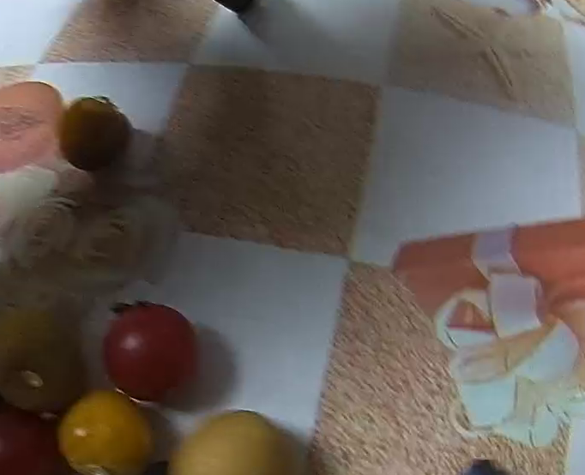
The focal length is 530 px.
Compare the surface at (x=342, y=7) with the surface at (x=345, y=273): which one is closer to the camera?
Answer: surface at (x=345, y=273)
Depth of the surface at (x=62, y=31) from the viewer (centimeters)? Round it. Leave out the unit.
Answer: 19
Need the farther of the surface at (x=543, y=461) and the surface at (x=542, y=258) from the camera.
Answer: surface at (x=542, y=258)
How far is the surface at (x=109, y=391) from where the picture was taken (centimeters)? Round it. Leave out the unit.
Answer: 11
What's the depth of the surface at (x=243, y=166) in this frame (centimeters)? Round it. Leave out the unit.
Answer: 15
